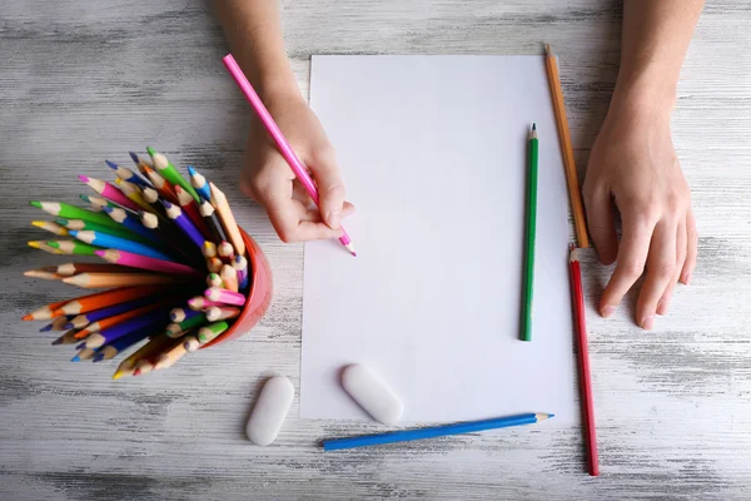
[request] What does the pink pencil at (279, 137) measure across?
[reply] Around 0.7 cm
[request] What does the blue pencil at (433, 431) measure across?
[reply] Around 0.6 cm
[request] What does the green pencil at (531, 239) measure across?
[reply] Around 0.6 cm
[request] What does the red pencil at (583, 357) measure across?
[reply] Around 0.6 cm
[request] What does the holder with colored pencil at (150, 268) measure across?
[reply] Around 14.4 cm
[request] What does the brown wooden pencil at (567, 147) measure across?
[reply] Around 0.6 cm
